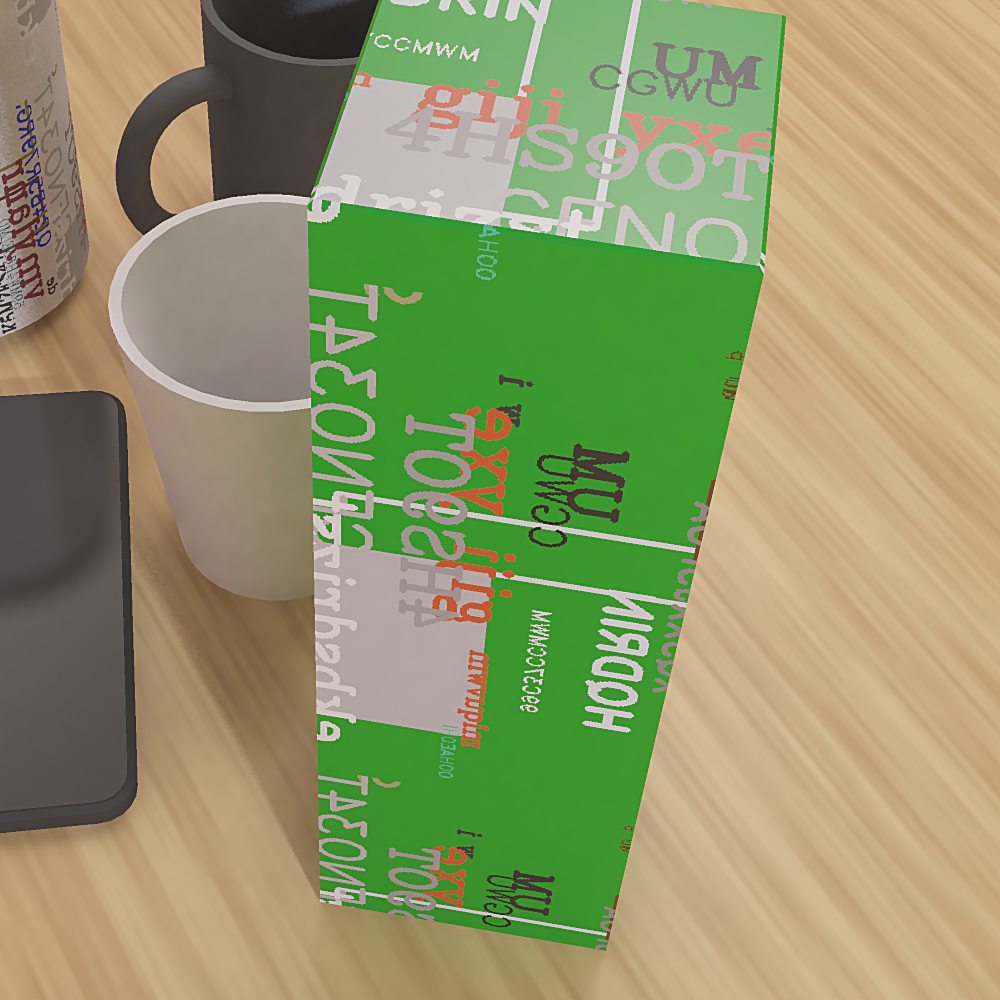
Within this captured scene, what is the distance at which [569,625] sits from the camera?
0.34 metres

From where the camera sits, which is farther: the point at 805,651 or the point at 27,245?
the point at 27,245

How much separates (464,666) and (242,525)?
0.413ft

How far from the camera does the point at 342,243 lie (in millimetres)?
279

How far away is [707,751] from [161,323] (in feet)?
0.59

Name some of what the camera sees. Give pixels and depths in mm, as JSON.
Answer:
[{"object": "cup", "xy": [233, 343], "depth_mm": 496}]

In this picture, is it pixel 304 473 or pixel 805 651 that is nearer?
pixel 304 473

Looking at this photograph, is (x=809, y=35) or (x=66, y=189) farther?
(x=809, y=35)

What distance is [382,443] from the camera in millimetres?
311

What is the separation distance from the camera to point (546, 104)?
0.960ft

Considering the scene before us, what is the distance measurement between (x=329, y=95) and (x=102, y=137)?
0.443 feet

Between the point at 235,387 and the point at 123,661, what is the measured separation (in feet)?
0.28

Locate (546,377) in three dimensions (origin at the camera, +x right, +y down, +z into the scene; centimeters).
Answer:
(0.7, -2.0, 29.3)

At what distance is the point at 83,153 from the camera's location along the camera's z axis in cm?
61.2

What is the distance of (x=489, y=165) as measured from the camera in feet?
0.92

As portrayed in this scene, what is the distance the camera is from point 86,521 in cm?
49.8

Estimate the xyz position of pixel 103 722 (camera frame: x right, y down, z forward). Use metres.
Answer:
(-0.099, 0.056, 0.456)

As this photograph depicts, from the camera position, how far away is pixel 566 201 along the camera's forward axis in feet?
0.91
